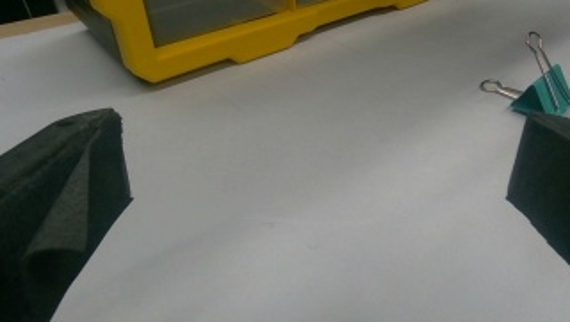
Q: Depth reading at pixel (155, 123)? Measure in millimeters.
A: 240 mm
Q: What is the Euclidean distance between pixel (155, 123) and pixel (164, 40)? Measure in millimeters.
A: 60 mm
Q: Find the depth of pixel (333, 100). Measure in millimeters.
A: 259 mm
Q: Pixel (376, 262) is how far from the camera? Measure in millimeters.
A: 162 mm
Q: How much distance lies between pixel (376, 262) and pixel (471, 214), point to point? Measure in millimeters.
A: 56 mm
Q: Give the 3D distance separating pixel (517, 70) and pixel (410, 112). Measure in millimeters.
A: 115 mm
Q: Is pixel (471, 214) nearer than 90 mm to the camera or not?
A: Nope
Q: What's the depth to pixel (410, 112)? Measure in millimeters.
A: 245 mm
